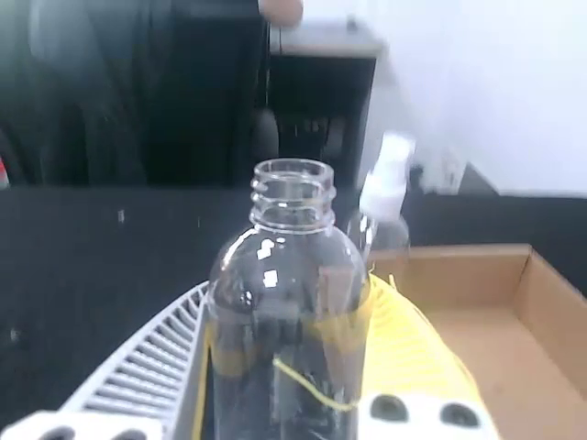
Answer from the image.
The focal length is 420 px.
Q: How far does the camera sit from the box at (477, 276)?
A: 302 millimetres.
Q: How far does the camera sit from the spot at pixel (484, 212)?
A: 453 millimetres.
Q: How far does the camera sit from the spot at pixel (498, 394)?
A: 262 millimetres.
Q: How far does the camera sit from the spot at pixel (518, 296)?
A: 311 millimetres.
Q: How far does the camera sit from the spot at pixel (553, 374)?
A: 277 millimetres.
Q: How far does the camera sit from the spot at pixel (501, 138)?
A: 1363 millimetres.
